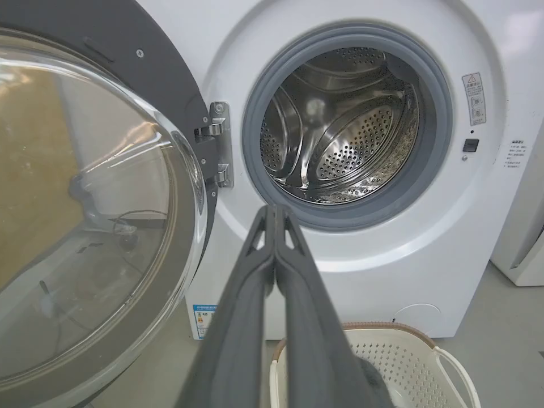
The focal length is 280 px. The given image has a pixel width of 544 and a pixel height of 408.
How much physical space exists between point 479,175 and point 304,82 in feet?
1.602

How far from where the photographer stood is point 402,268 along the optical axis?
0.532 m

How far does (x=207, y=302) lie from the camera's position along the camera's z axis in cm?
58.2

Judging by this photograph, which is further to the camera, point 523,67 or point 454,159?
point 454,159

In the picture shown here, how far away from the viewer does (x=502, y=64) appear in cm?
36.4

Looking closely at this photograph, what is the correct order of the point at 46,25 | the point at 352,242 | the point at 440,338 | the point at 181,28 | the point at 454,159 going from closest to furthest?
the point at 46,25 → the point at 181,28 → the point at 454,159 → the point at 352,242 → the point at 440,338

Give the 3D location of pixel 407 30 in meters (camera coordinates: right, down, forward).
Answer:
(0.187, -0.241, 0.366)

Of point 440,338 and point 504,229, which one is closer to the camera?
point 440,338

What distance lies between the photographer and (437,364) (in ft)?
1.518

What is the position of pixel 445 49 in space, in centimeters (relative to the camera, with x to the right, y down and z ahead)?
(24.8, -22.1, 37.4)

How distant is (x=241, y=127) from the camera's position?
17.26 inches

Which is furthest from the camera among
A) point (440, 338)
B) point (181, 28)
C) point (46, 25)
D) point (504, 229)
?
point (504, 229)

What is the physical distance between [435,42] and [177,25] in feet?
1.174

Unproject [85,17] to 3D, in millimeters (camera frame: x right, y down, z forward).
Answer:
(-160, -160, 229)

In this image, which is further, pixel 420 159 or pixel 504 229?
pixel 504 229

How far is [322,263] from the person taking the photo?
54.3 centimetres

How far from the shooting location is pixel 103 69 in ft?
0.835

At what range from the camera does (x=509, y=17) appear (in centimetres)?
33.9

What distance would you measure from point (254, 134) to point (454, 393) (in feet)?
1.704

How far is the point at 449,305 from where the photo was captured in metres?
0.577

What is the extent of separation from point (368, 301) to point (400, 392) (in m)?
0.181

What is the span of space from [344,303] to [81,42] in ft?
1.897

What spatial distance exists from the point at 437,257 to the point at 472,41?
36.8cm
